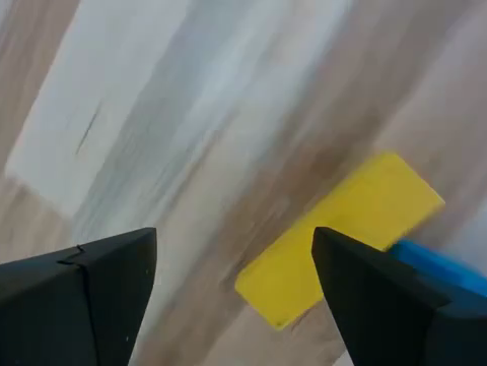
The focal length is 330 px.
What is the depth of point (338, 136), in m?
0.128
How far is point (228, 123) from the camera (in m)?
0.137
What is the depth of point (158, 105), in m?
0.143
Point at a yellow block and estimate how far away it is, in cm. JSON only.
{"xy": [383, 199], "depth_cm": 11.5}
